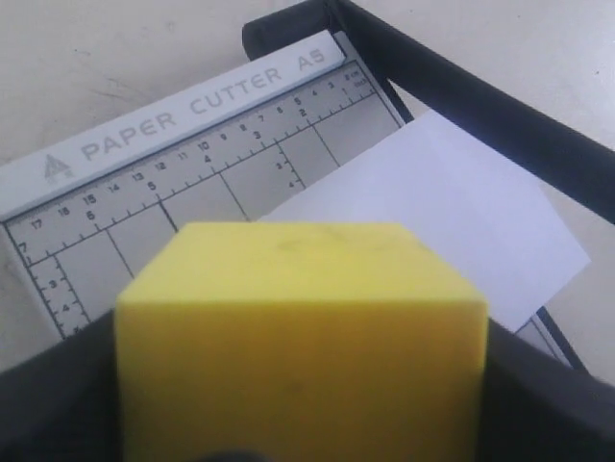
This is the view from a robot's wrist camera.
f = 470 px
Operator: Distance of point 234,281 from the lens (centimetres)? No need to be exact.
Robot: 9
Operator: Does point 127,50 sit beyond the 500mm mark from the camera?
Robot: no
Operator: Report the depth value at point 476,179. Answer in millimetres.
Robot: 234
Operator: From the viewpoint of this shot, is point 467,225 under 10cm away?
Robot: no
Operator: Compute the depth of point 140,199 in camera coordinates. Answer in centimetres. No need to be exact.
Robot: 19
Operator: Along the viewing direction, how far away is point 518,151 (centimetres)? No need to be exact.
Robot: 19
